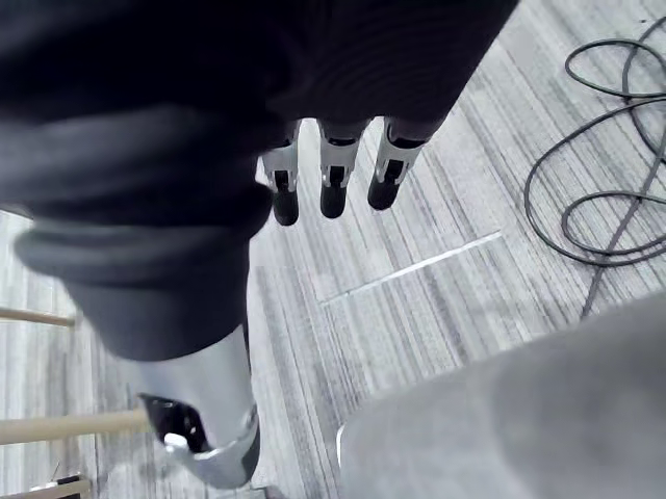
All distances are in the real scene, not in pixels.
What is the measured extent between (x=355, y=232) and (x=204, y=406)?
0.540m

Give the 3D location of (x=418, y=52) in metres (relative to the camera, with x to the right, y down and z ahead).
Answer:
(0.018, -0.041, 0.062)

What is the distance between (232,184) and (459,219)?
52.3 cm

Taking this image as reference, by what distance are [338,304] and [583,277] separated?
0.366 metres

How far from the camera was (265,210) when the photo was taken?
6.3cm

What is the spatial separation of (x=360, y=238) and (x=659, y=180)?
0.427 m

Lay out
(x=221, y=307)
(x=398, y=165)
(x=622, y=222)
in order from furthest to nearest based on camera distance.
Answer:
(x=622, y=222)
(x=398, y=165)
(x=221, y=307)

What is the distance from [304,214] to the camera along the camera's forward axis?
26.01 inches

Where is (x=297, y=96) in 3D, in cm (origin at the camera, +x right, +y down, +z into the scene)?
(-0.5, -3.2, 6.0)

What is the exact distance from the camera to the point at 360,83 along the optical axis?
0.066 metres

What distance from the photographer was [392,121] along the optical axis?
106 millimetres

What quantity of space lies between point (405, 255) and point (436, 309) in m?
0.105

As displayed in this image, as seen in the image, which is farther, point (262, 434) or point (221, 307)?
point (262, 434)

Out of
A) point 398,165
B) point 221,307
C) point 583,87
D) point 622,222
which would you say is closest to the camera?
point 221,307

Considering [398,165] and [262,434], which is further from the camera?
[262,434]

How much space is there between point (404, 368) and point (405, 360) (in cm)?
1.3

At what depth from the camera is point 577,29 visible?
1.645 feet

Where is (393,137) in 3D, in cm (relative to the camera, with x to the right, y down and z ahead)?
(2.7, -4.9, 12.3)

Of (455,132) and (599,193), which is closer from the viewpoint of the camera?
(599,193)

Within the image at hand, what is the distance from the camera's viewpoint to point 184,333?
0.061 metres

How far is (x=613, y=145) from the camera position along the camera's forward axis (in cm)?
44.5

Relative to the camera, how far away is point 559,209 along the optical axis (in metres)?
0.458

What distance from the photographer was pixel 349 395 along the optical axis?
0.527 metres
